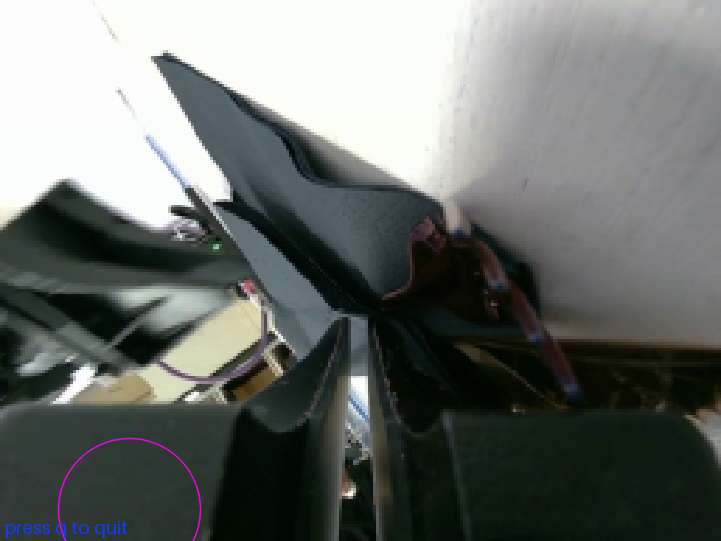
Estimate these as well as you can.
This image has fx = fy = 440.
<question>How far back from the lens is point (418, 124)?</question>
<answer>Point (418, 124) sits about 9.1 cm away.</answer>
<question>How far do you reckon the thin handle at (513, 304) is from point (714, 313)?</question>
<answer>The distance is about 3.7 cm.</answer>
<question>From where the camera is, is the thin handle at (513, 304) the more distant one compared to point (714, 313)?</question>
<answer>yep</answer>
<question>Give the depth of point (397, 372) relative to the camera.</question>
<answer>9.5 cm from the camera.</answer>
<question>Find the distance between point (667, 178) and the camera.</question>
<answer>Close to 5.6 cm.</answer>
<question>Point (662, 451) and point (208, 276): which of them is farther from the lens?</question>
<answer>Point (208, 276) is further away.</answer>
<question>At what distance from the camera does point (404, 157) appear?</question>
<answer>10.2 cm.</answer>
